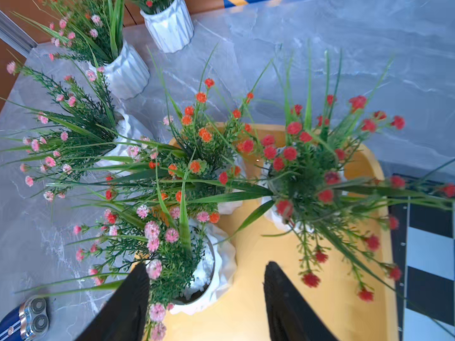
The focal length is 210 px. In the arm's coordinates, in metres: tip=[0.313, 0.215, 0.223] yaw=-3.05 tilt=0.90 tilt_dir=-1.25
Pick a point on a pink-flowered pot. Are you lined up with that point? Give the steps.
Pink-flowered pot: at (226, 260)
Spot straight below the gripper: (252, 259)
Offset right in the picture ≈ -0.023 m
Offset up in the picture ≈ 0.001 m
Picture right, in the arm's axes = (cos(yaw), sin(yaw)) = (cos(-3.05), sin(-3.05)) = (-0.996, -0.091)
Picture up, in the arm's axes = (-sin(yaw), cos(yaw)) = (0.091, -0.996)
Move = offset right · picture right + offset up · picture up = -0.023 · (-0.996, -0.091) + 0.001 · (0.091, -0.996) = (0.023, 0.001) m
Target = tip + move = (0.313, 0.215) + (0.023, 0.001) = (0.336, 0.216) m
Length of the move = √(0.023² + 0.001²) = 0.023 m
Lined up (within 0.02 m)? 0.023 ≥ 0.02, so no
